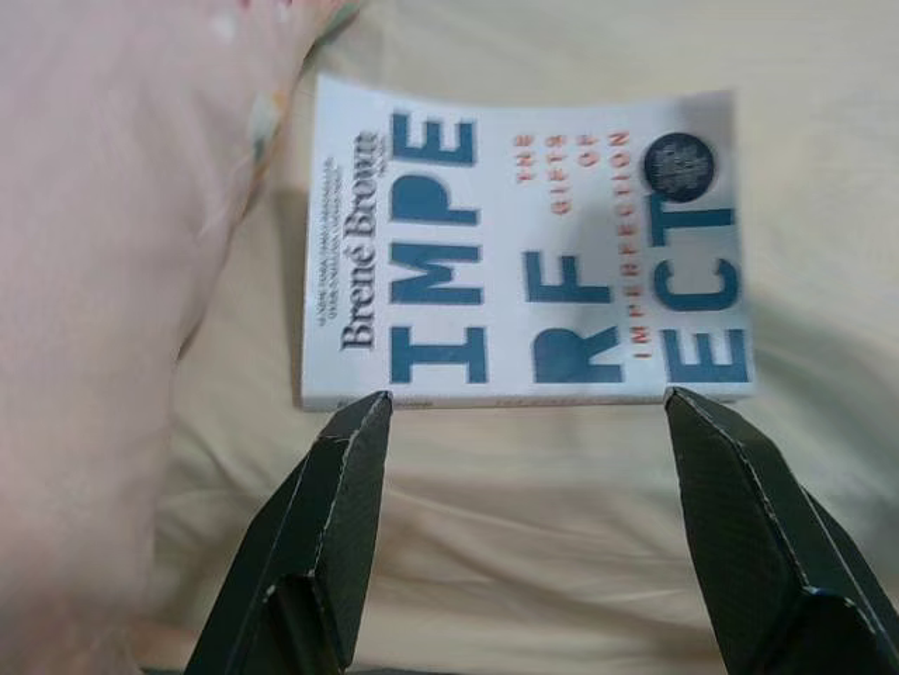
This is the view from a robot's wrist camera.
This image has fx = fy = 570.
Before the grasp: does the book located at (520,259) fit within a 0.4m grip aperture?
yes
